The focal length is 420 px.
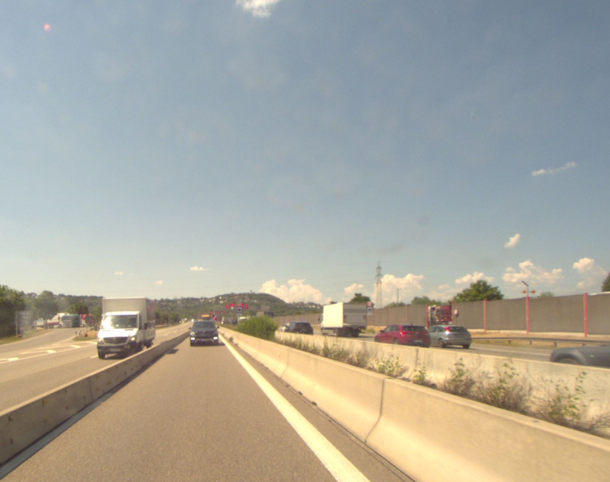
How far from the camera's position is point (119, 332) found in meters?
18.0

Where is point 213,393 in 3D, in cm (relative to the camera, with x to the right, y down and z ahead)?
(-208, 346, 915)

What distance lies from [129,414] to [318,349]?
12688 millimetres

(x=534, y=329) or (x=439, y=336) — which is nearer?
(x=439, y=336)

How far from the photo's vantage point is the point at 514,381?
25.0 ft

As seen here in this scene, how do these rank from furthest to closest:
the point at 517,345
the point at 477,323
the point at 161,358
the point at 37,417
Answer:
1. the point at 477,323
2. the point at 517,345
3. the point at 161,358
4. the point at 37,417

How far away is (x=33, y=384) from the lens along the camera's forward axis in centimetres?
1043

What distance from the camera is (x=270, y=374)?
12.2 m

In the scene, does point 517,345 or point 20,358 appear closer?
point 20,358

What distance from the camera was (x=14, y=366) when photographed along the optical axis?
1566 centimetres

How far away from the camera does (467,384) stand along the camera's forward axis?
8642mm

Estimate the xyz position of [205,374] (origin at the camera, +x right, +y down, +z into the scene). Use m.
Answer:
(-3.14, 4.14, 12.65)

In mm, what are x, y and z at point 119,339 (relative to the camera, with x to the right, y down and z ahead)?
(-8412, 4306, 17654)

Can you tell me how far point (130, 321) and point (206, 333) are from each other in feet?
23.7

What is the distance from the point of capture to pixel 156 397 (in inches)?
344

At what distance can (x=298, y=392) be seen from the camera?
873cm

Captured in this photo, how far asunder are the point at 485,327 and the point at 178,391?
46692 millimetres

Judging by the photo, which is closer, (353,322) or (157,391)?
(157,391)

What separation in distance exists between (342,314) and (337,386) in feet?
130

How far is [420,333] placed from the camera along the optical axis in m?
23.4

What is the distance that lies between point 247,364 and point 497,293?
6708 centimetres

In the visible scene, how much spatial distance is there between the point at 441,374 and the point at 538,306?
3838 centimetres

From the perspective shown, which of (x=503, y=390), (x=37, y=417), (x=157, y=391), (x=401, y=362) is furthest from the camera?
(x=401, y=362)
